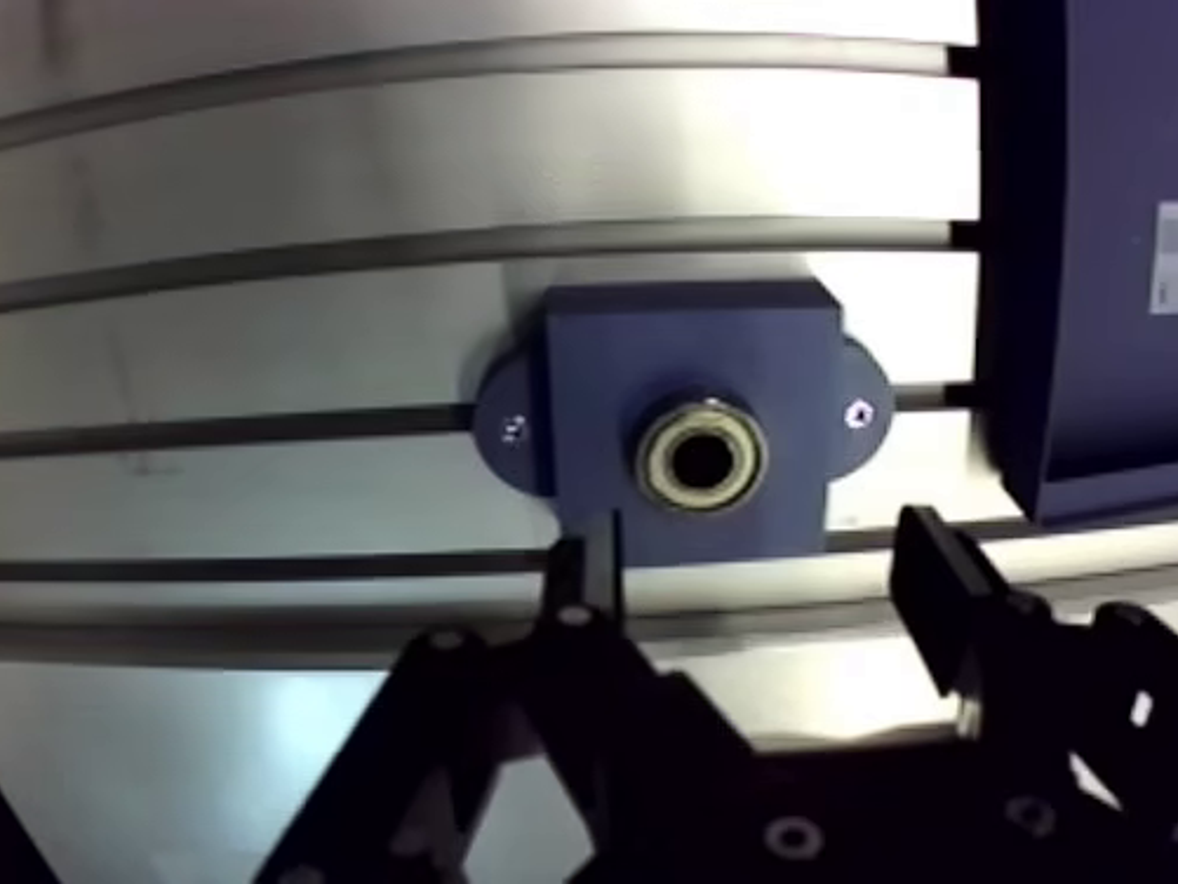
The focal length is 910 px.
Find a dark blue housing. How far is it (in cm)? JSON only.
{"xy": [624, 353], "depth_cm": 22.2}
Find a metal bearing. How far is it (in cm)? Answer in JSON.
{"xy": [701, 454], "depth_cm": 23.4}
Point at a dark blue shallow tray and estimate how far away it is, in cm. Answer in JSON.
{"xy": [1153, 257], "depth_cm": 23.2}
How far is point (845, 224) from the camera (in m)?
0.240
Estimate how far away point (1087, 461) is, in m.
0.255
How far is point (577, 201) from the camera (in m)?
0.228
